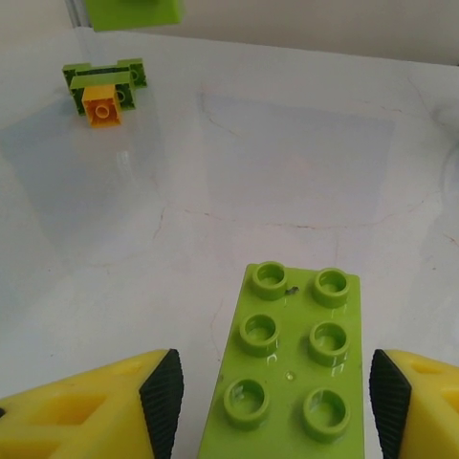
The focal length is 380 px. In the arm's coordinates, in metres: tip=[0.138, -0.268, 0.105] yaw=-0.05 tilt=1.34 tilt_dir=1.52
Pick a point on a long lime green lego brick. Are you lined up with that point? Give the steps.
Long lime green lego brick: pixel (287, 401)
Where the gripper would land if lowered vertically: (276, 368)
Error right in the picture ≈ 0.002 m
Error up in the picture ≈ -0.013 m
Picture right, in the arm's axes = (cos(yaw), sin(yaw)) = (cos(-0.05), sin(-0.05)) = (0.999, -0.050)
Picture up, in the arm's axes = (-sin(yaw), cos(yaw)) = (0.050, 0.999)
Move = error right × picture right + error up × picture up = 0.002 × (0.999, -0.050) + (-0.013) × (0.050, 0.999) = (0.001, -0.013) m
Target = tip + move = (0.138, -0.268) + (0.001, -0.013) = (0.139, -0.281) m
Distance to move = √(0.001² + (-0.013)²) = 0.013 m
Lined up (within 0.02 m)? 0.013 < 0.02, so yes
